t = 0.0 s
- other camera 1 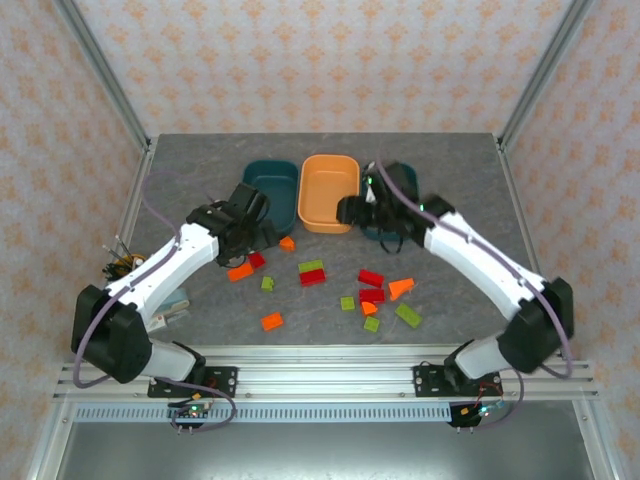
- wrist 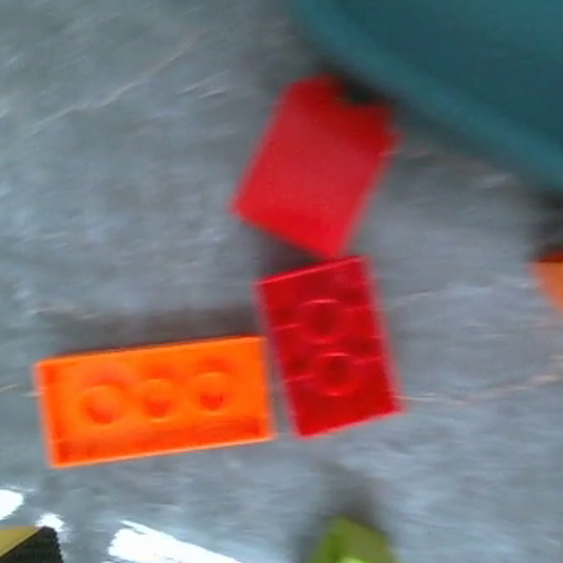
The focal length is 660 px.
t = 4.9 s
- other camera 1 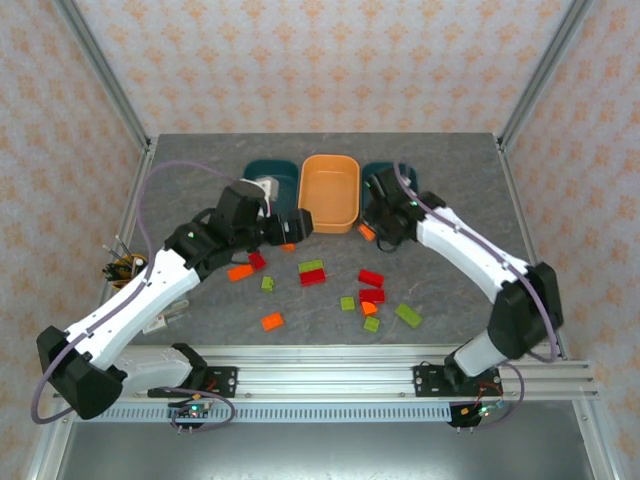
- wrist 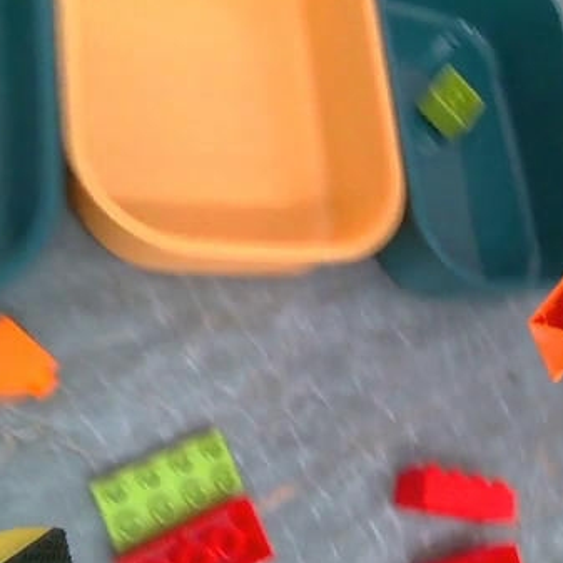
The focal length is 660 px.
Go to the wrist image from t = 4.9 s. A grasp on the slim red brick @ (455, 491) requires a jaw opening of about 26mm.
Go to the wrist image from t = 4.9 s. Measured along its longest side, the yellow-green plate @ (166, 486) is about 64mm.
